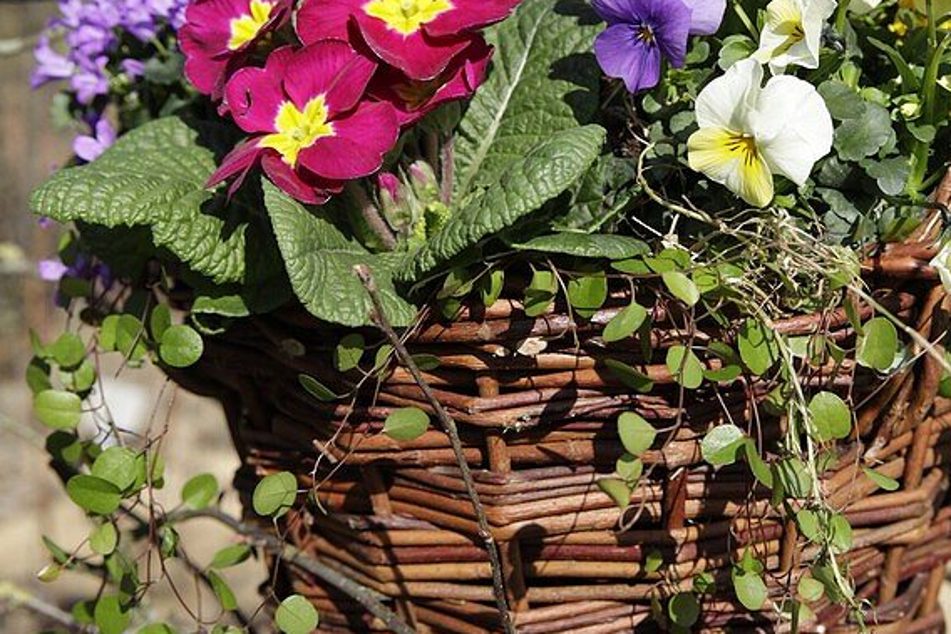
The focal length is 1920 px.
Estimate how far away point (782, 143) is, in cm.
44.1
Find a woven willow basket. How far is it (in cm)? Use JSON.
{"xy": [591, 631], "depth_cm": 47.6}
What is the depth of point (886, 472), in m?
0.488
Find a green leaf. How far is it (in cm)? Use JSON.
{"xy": [524, 116], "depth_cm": 50.3}
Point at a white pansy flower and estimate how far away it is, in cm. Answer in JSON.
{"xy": [757, 131], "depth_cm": 44.4}
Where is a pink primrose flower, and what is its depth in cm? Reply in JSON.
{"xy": [397, 5], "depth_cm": 47.3}
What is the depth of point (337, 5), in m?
0.470
